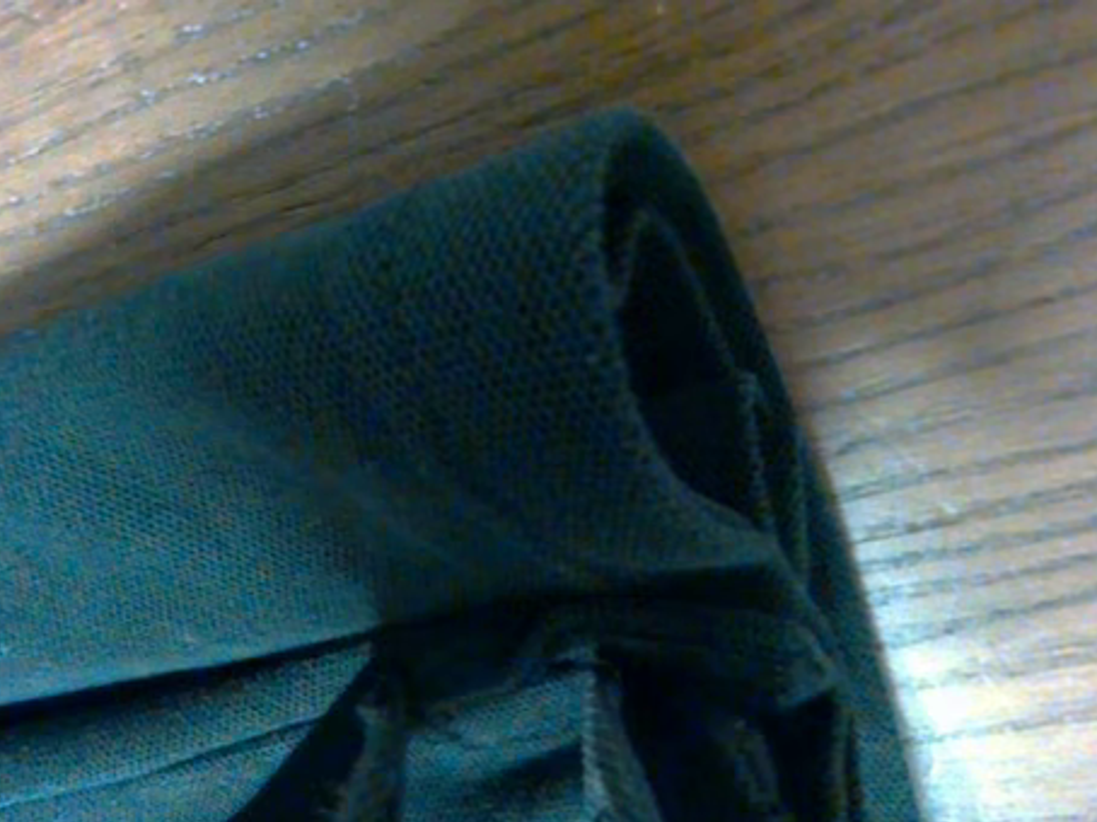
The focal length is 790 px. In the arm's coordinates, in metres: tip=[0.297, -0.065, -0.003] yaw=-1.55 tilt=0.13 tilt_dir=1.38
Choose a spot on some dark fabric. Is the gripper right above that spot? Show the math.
Dark fabric: at (327, 571)
Where the gripper would land: (495, 710)
Offset right in the image: about -0.020 m
Offset up in the image: about 0.018 m
Image right, in the arm's axes = (cos(yaw), sin(yaw)) = (cos(-1.55), sin(-1.55)) = (0.021, -1.000)
Image up, in the arm's axes = (-sin(yaw), cos(yaw)) = (1.000, 0.021)
Move = offset right * image right + offset up * image up = -0.020 * (0.021, -1.000) + 0.018 * (1.000, 0.021) = (0.018, 0.020) m
Goal = tip + move = (0.297, -0.065) + (0.018, 0.020) = (0.315, -0.045) m
Distance to move = sqrt(0.018^2 + 0.020^2) = 0.027 m
Lined up (within 0.02 m)? 0.027 >= 0.02, so no
